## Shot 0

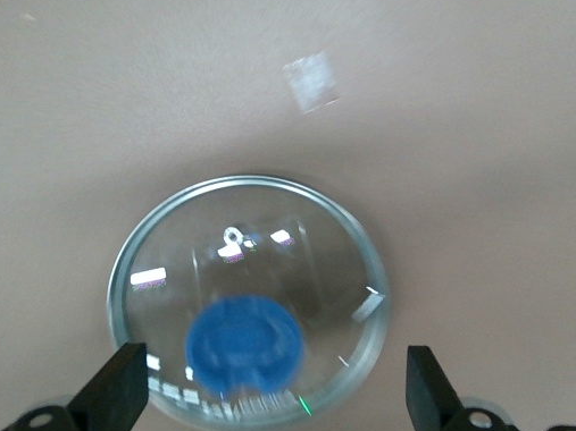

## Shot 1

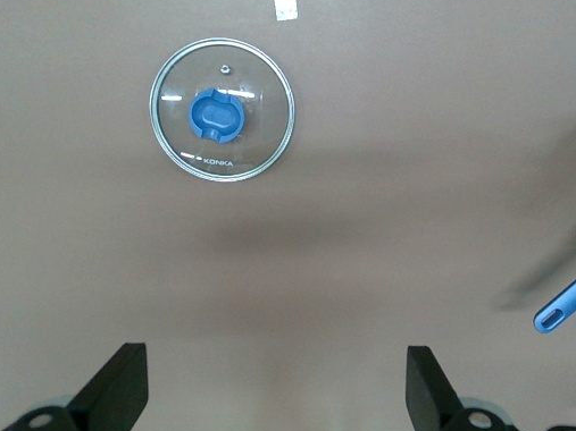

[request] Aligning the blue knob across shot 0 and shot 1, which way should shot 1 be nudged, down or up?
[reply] Down
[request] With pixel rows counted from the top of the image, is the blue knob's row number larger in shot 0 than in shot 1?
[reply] Yes
